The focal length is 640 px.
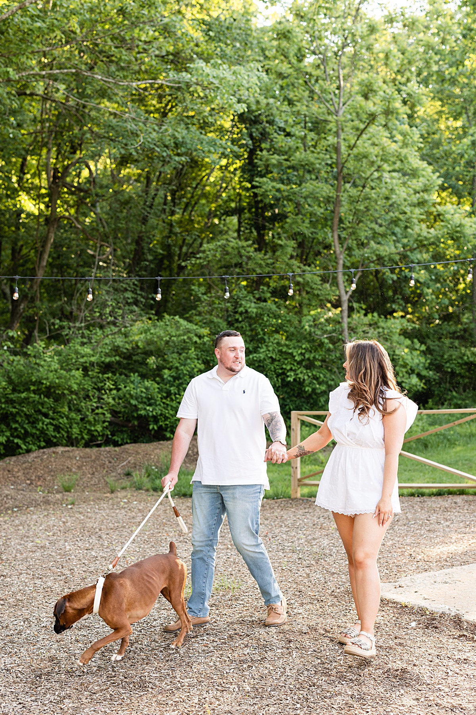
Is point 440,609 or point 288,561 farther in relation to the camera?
point 288,561

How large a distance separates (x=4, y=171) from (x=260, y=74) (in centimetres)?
735

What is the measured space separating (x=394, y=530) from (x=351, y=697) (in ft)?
12.4

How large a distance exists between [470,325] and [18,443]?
470 inches

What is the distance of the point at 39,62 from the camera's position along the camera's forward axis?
11.0m

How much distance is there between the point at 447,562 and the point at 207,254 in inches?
416

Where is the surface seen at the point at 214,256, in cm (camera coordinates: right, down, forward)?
(-54, -230, 1455)

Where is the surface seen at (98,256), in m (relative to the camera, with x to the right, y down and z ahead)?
(-3.35, -2.42, 15.31)

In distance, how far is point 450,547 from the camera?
5590mm

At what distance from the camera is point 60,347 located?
12.4 meters

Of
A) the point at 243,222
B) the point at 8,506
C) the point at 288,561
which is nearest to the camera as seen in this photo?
the point at 288,561

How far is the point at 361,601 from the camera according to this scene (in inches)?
123

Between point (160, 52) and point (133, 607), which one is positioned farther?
point (160, 52)

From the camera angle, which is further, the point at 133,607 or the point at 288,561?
the point at 288,561

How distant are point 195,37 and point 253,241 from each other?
225 inches

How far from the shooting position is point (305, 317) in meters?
13.3

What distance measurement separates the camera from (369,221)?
13.3 meters

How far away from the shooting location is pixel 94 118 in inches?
484

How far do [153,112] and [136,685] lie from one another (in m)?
14.2

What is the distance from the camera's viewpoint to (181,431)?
143 inches

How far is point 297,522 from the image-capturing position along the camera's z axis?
6875 millimetres

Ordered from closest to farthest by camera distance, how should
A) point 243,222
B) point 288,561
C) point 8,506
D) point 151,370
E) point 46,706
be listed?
point 46,706 < point 288,561 < point 8,506 < point 151,370 < point 243,222

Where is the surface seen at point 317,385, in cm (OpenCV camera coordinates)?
(169, 59, 1346)
